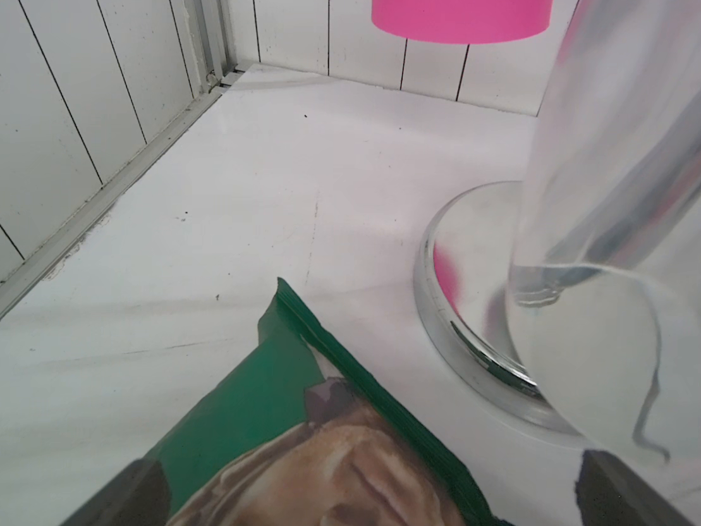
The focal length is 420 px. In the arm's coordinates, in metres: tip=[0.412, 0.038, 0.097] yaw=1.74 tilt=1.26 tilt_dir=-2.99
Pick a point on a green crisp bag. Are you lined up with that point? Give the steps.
Green crisp bag: pixel (327, 507)
Spot straight below the gripper: (343, 514)
Offset right in the picture ~ -0.004 m
Offset up in the picture ~ 0.002 m
Picture right, in the arm's axes = (cos(yaw), sin(yaw)) = (cos(1.74), sin(1.74)) = (-0.168, 0.986)
Picture up, in the arm's axes = (-sin(yaw), cos(yaw)) = (-0.986, -0.168)
Move = offset right * picture right + offset up * picture up = -0.004 * (-0.168, 0.986) + 0.002 * (-0.986, -0.168) = (-0.001, -0.004) m
New position = tip + move = (0.412, 0.038) + (-0.001, -0.004) = (0.411, 0.034) m
Distance to move = sqrt((-0.001)**2 + (-0.004)**2) = 0.004 m
Lined up (within 0.02 m)? 0.004 < 0.02, so yes
